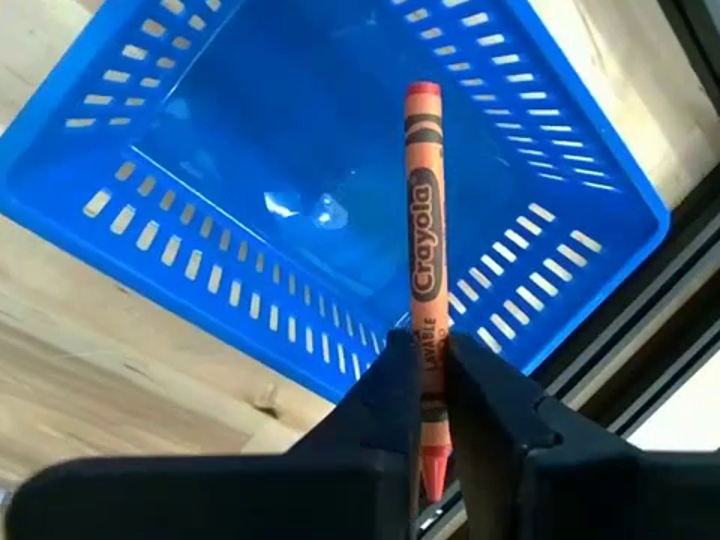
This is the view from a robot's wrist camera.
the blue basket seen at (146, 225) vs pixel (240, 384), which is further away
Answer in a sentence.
Between the blue basket seen at (146, 225) and pixel (240, 384), the greater distance from the camera belongs to pixel (240, 384).
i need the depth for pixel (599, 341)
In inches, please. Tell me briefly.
The camera sees pixel (599, 341) at a depth of 9 in.
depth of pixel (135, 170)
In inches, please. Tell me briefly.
The picture puts pixel (135, 170) at a depth of 6 in.
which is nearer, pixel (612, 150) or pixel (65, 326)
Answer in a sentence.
Of the two, pixel (612, 150) and pixel (65, 326), the one nearest the camera is pixel (612, 150).
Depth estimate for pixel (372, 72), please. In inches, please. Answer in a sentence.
In this image, the depth of pixel (372, 72) is roughly 6 in.
